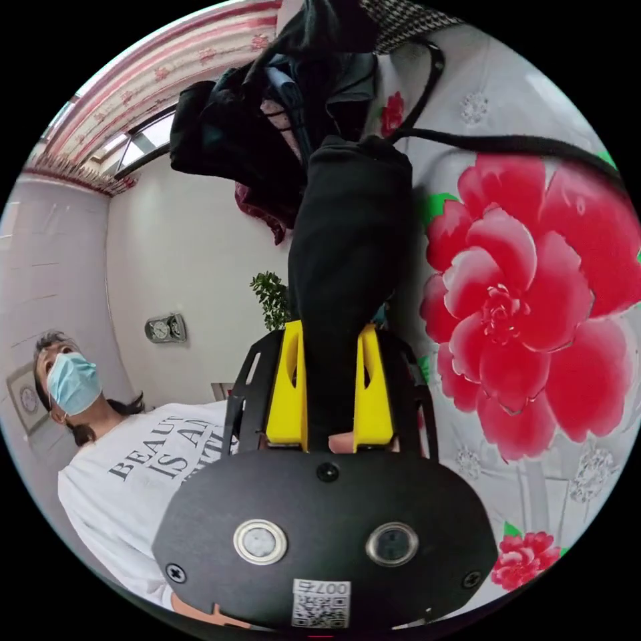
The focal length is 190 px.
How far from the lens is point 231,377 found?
6.941 ft

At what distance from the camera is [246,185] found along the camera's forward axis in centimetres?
54.5
